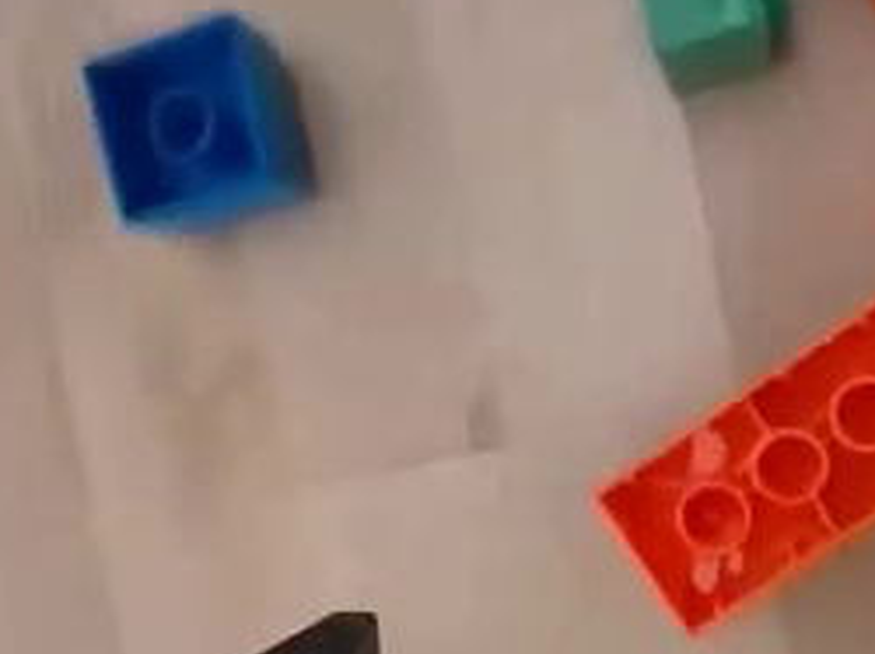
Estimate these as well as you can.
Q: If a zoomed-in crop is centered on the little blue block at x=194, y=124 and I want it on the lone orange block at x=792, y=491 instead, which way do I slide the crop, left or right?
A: right
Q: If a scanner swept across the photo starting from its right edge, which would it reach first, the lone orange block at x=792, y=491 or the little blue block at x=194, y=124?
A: the lone orange block
